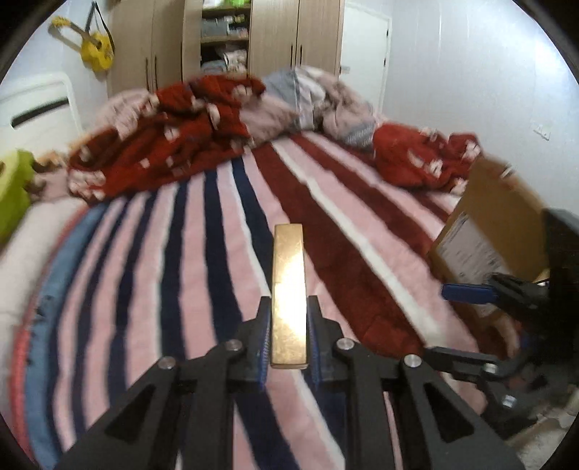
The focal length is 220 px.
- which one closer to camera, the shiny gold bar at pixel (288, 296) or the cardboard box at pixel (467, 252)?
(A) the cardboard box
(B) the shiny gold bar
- B
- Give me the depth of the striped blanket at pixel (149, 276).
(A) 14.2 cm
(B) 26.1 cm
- B
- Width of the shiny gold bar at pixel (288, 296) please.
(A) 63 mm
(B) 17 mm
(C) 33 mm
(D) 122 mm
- B
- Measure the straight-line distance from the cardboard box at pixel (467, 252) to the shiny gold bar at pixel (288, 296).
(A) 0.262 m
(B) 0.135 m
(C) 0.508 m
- A
